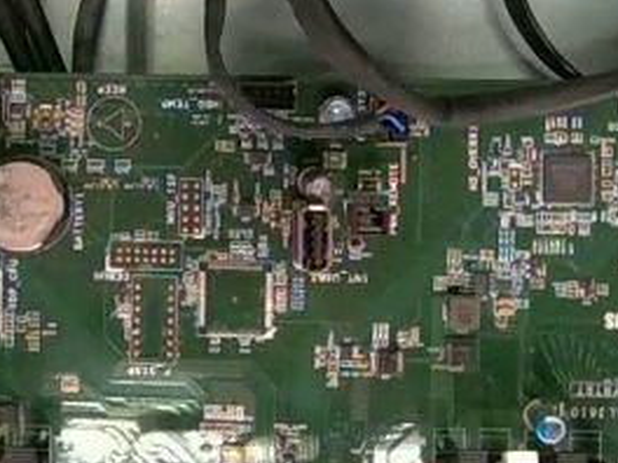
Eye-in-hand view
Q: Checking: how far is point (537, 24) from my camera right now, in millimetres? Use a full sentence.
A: From the lens, point (537, 24) is about 215mm away.
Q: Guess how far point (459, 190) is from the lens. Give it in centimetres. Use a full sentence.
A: From the viewpoint of this photo, point (459, 190) is 21.5cm away.
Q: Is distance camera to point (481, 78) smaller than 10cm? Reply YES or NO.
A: NO.
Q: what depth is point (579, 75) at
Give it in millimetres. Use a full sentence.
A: The distance from the camera to point (579, 75) is 219mm.
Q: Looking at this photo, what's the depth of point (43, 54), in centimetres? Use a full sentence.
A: The estimated depth of point (43, 54) from the camera is 21.3cm.
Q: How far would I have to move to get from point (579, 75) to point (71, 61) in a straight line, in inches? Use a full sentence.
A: The distance of point (579, 75) from point (71, 61) is about 4.7in.
